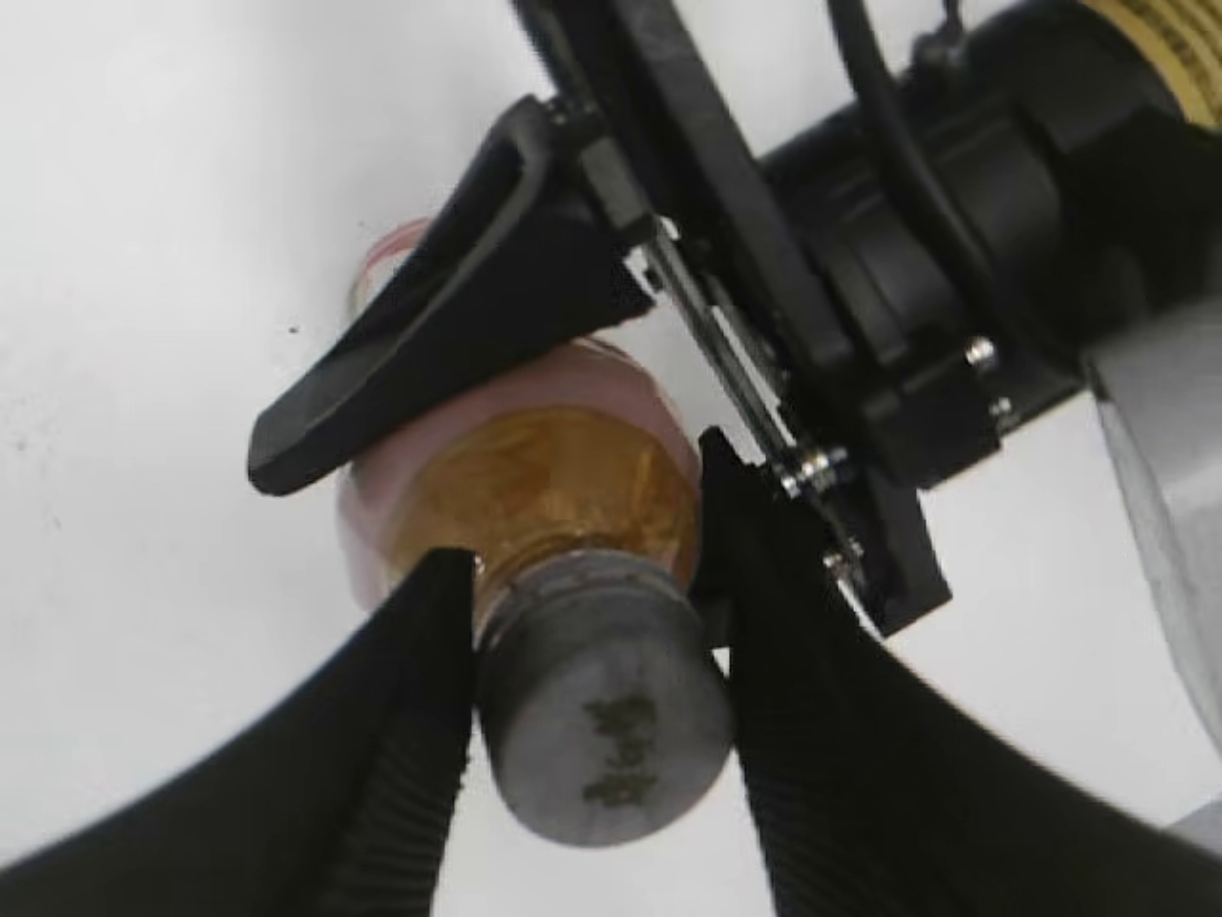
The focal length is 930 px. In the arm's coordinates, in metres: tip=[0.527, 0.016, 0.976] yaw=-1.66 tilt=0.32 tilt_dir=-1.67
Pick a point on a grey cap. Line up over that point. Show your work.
Grey cap: at (606, 736)
Spot straight below the gripper: (606, 620)
Offset right in the picture ≈ -0.007 m
Offset up in the picture ≈ 0.000 m
Picture right, in the arm's axes = (cos(yaw), sin(yaw)) = (cos(-1.66), sin(-1.66)) = (-0.089, -0.996)
Picture up, in the arm's axes = (-sin(yaw), cos(yaw)) = (0.996, -0.089)
Move = offset right × picture right + offset up × picture up = -0.007 × (-0.089, -0.996) + 0.000 × (0.996, -0.089) = (0.001, 0.007) m
New position = tip + move = (0.527, 0.016) + (0.001, 0.007) = (0.528, 0.023) m
Length of the move = √(0.001² + 0.007²) = 0.007 m
Lined up to begin with (within 0.02 m)? 0.007 < 0.02, so yes
